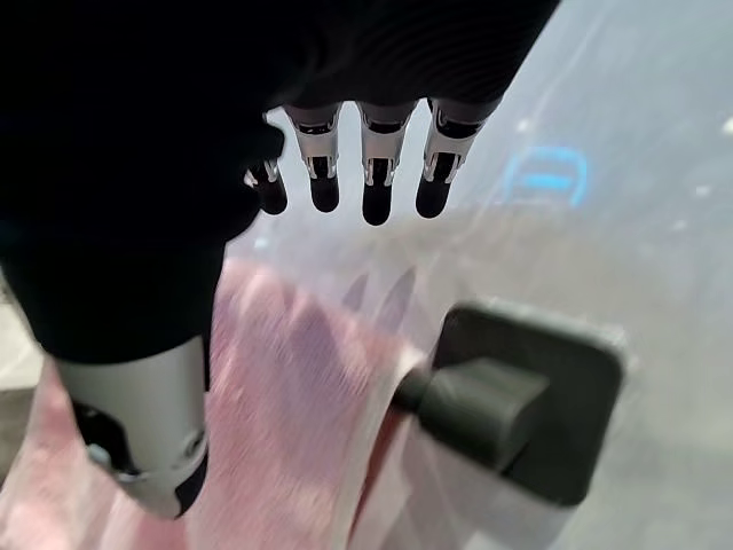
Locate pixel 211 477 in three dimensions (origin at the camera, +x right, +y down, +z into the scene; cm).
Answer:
(-7.1, 9.6, 18.8)

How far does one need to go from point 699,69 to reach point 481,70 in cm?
15.0

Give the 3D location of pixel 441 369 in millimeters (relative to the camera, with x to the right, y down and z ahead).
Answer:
(35, 29, 135)

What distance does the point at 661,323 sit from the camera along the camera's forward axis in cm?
15.0

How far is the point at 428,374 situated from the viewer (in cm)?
13.5

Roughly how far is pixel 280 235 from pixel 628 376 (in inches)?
9.33

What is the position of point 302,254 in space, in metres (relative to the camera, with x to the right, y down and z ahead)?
(-0.035, -0.028, 0.275)

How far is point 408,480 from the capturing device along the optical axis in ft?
0.58

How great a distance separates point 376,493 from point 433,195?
0.454 feet

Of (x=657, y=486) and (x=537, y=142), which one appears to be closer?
(x=657, y=486)

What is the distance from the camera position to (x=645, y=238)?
15.8 cm

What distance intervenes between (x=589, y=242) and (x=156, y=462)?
7.43 inches

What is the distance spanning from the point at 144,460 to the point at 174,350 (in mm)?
25

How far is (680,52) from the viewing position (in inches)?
6.28

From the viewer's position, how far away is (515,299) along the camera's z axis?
185 millimetres

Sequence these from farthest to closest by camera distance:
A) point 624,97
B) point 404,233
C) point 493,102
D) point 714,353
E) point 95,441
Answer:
1. point 404,233
2. point 624,97
3. point 714,353
4. point 493,102
5. point 95,441

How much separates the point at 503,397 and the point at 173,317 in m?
0.10

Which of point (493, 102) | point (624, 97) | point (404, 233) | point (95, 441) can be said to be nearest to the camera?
point (95, 441)

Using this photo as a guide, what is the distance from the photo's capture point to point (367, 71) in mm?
76

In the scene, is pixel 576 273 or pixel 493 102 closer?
pixel 493 102

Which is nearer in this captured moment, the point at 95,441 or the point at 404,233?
the point at 95,441

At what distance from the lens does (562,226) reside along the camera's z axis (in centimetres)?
17.8

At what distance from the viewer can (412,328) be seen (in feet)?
0.69
